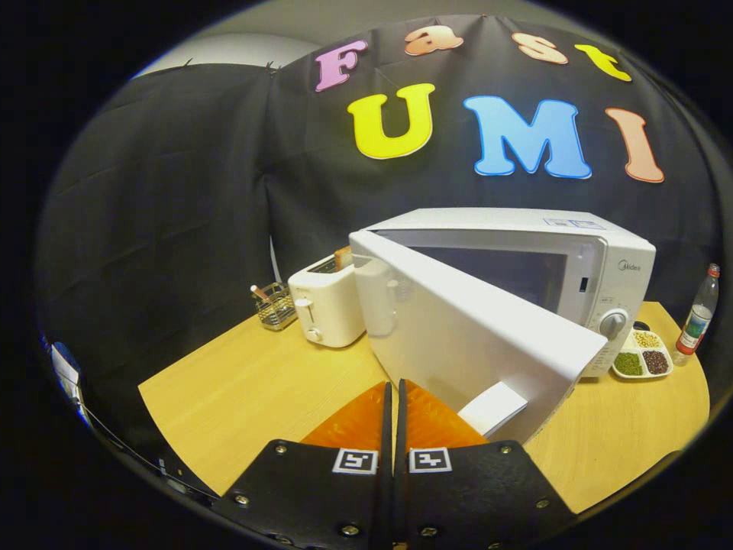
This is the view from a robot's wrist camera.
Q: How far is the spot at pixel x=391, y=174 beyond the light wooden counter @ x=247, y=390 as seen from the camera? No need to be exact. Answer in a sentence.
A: From the camera, the spot at pixel x=391, y=174 is more distant than the light wooden counter @ x=247, y=390 by 0.37 meters.
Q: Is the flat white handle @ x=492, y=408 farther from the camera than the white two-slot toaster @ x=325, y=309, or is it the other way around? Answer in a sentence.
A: Depth comparison of the flat white handle @ x=492, y=408 and the white two-slot toaster @ x=325, y=309: the farther is the white two-slot toaster.
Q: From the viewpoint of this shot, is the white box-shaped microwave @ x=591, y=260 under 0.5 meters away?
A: yes
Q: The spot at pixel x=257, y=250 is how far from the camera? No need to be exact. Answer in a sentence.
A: The spot at pixel x=257, y=250 lies at roughly 1.00 meters from the camera.
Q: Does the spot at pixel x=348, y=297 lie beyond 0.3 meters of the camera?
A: yes
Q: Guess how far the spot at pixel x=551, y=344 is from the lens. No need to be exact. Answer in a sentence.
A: Measured from the camera, the spot at pixel x=551, y=344 is 0.08 meters away.
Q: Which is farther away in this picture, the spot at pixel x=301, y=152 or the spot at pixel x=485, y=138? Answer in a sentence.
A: When the spot at pixel x=301, y=152 and the spot at pixel x=485, y=138 are compared by camera distance, the farther is the spot at pixel x=301, y=152.
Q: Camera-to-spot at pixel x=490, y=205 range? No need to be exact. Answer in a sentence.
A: The depth of the spot at pixel x=490, y=205 is 0.62 meters.
